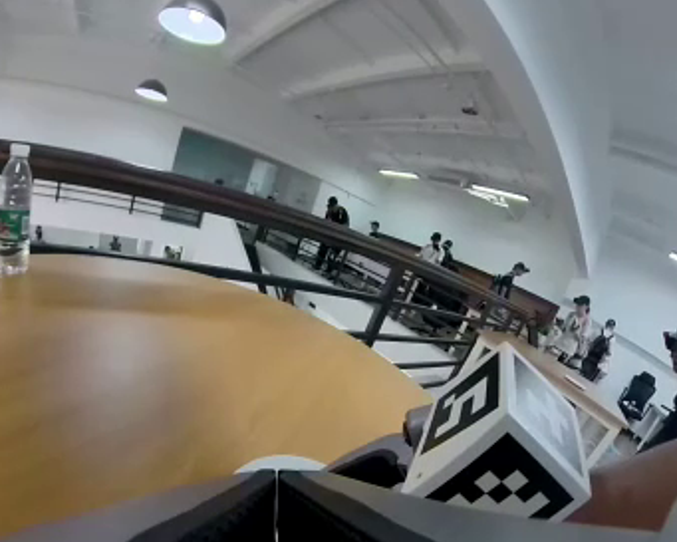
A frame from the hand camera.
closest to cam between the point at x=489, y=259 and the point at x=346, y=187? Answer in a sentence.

That's the point at x=489, y=259.

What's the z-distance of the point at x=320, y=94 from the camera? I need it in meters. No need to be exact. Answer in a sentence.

I'd estimate 6.0 metres.

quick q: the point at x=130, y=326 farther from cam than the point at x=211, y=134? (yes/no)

No.

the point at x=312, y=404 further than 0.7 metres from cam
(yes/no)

No.

